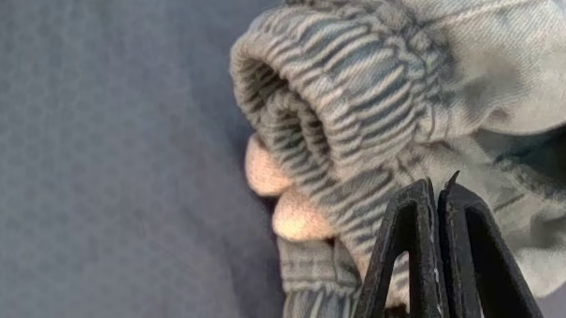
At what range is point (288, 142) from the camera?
0.796ft

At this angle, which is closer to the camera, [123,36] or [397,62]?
[397,62]

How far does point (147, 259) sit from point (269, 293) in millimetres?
60

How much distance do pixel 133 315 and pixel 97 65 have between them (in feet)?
0.37

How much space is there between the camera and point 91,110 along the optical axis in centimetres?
28.0

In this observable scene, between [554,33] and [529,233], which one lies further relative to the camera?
[529,233]

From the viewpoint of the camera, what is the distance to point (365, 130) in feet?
0.69

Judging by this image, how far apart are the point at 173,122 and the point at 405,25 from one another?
4.66 inches

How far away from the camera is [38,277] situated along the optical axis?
0.28m

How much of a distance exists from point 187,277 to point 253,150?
6.9cm

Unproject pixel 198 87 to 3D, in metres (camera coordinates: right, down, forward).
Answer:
(-0.037, -0.032, 0.291)

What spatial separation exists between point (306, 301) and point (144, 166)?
93mm

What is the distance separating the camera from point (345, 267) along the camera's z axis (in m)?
0.26

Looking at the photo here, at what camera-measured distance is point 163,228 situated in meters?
0.28

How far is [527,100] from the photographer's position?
21.6 cm

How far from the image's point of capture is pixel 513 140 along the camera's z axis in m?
0.27

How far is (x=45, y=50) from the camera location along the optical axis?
281 mm

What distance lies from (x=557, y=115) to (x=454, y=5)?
5.8cm

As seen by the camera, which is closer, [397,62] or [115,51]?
[397,62]

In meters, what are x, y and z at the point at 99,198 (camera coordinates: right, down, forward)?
(-0.078, 0.018, 0.279)

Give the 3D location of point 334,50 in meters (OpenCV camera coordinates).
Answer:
(0.018, -0.036, 0.212)
